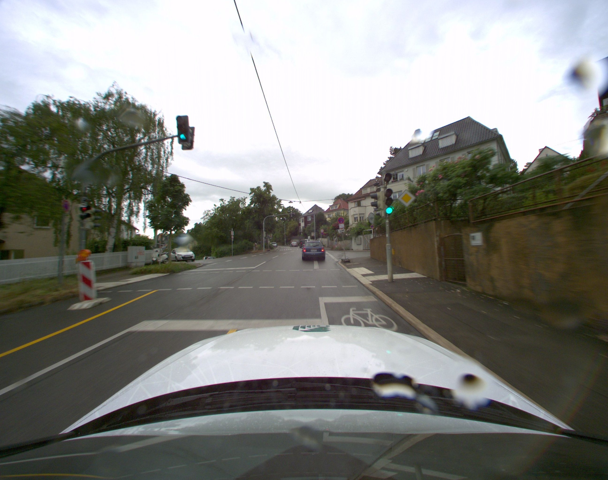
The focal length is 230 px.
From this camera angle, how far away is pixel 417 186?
8477 millimetres

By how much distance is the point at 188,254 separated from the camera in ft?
75.1

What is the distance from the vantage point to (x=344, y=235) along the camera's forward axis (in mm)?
33112

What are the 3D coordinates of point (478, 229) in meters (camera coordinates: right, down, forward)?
(4.10, -0.22, 5.49)

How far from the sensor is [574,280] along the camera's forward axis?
3.52 meters

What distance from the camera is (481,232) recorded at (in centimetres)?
541

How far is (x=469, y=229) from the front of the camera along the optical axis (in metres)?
5.80

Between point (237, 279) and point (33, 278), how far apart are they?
921 centimetres

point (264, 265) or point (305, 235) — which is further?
point (305, 235)

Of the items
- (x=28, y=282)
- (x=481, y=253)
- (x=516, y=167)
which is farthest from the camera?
(x=28, y=282)

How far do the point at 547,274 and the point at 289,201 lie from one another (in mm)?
24863

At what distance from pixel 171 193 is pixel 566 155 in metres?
16.2

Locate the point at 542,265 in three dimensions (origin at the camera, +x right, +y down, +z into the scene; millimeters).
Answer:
(4117, 458, 3990)

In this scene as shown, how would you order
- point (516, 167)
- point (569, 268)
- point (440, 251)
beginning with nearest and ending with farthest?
point (569, 268) → point (516, 167) → point (440, 251)

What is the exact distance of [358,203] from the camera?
4832 cm

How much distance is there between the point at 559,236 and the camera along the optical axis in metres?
3.70

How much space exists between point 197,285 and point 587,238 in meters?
9.39

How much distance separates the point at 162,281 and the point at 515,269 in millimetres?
11219

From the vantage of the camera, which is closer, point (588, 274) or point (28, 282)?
point (588, 274)

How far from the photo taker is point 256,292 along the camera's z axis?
257 inches

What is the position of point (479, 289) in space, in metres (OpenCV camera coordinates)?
(4.18, 1.22, 5.56)

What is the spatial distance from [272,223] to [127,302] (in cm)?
4023

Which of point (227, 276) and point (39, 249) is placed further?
point (39, 249)
